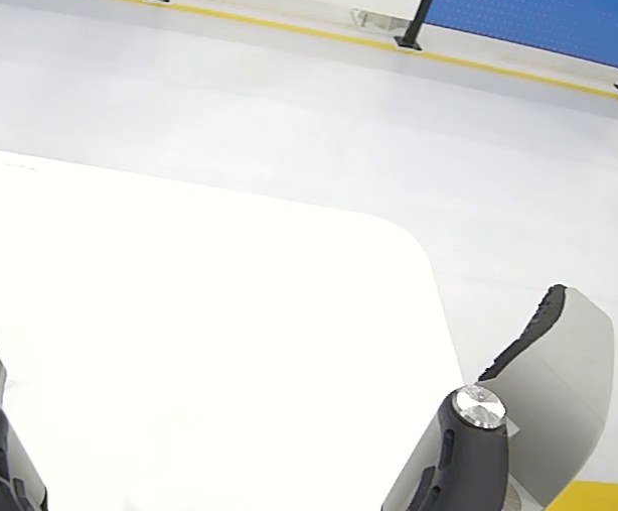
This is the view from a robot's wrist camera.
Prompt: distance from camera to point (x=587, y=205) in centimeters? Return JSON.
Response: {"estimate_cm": 202.4}

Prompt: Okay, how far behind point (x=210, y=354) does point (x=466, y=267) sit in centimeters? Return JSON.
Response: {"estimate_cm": 123.8}

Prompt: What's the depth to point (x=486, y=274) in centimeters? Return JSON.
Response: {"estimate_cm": 155.4}

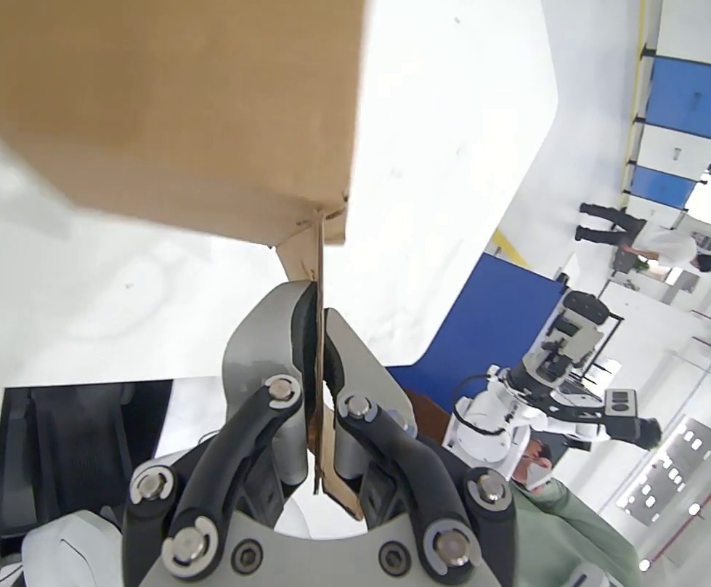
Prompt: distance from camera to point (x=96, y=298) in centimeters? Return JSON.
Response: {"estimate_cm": 23.0}

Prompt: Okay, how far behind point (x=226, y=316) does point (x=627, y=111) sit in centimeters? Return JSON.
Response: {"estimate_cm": 365.0}

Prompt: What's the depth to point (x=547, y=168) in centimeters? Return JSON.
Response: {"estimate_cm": 295.3}

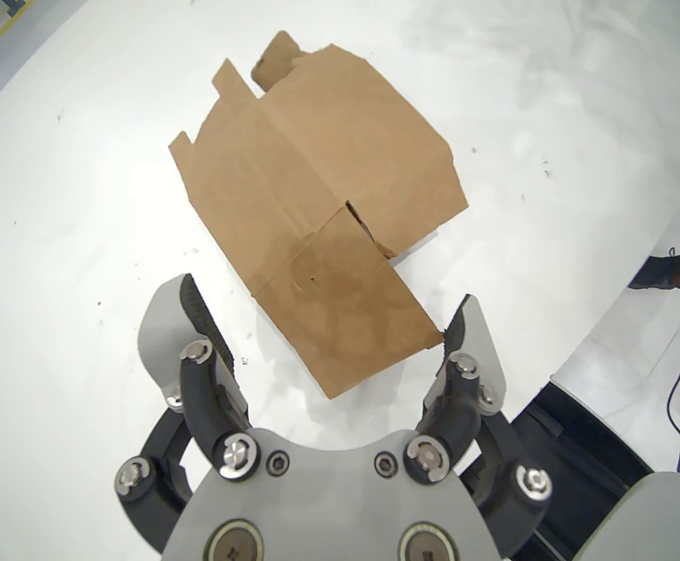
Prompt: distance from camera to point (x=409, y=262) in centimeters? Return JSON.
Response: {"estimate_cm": 17.7}

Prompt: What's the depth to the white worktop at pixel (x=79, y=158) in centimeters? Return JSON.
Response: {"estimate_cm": 21.4}

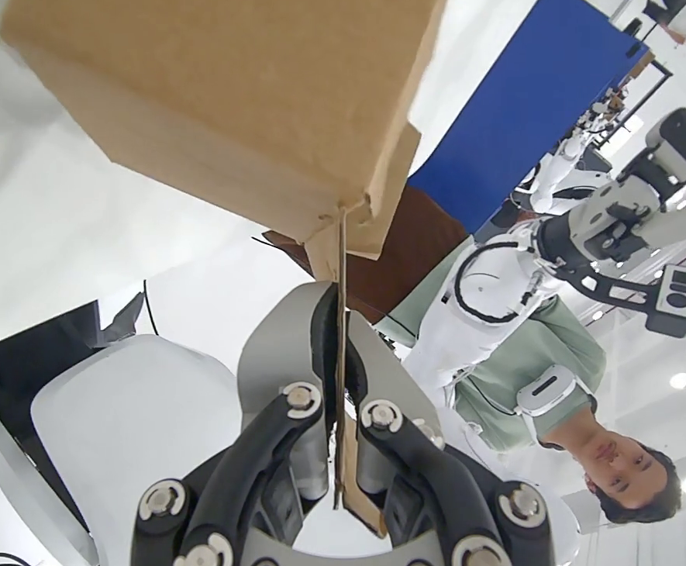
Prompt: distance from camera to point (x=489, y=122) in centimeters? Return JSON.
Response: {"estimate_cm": 100.0}

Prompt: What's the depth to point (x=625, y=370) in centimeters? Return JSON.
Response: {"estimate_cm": 473.0}

